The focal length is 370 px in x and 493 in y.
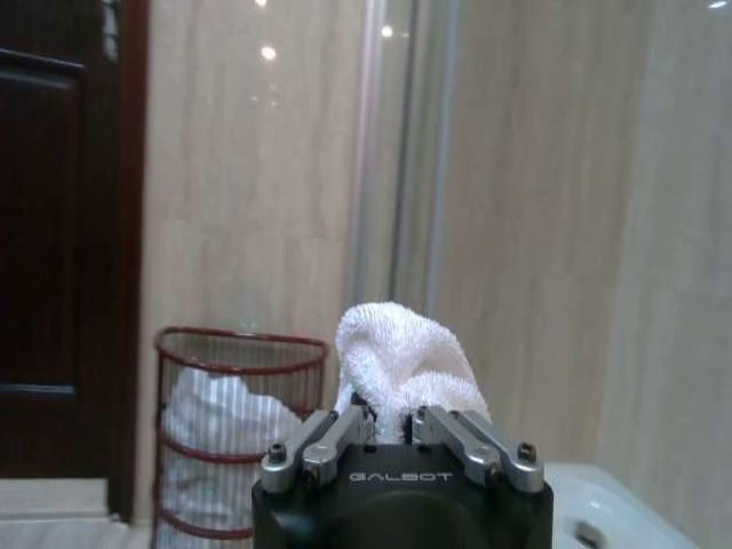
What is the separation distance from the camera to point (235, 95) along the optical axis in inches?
36.09

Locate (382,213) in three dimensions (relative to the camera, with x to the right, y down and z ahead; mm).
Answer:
(33, -132, 998)

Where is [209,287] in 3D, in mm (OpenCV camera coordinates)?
(-409, 18, 935)

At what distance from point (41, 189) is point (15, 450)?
20.82 inches

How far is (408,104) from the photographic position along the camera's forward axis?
99.3 centimetres

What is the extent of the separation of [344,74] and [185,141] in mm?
419

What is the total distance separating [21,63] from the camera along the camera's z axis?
911mm

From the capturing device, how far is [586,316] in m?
1.15

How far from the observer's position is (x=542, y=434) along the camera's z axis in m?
1.15

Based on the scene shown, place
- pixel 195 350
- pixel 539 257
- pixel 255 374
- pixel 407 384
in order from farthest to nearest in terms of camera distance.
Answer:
pixel 539 257 > pixel 195 350 > pixel 255 374 > pixel 407 384

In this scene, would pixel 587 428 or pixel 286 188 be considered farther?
pixel 587 428

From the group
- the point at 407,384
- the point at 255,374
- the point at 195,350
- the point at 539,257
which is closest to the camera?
the point at 407,384

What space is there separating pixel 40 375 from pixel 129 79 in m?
0.64

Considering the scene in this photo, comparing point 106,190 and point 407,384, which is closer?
point 407,384

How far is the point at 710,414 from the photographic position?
88.1 cm

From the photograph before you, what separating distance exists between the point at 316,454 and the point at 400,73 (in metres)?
0.97

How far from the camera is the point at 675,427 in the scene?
3.115ft

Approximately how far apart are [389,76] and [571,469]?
105.5cm

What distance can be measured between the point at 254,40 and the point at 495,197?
723 mm

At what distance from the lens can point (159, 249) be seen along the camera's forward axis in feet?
2.98

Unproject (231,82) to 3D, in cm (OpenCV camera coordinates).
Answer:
(-34.6, -36.5, 91.3)

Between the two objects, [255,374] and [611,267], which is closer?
[255,374]

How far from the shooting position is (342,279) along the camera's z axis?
3.263 ft
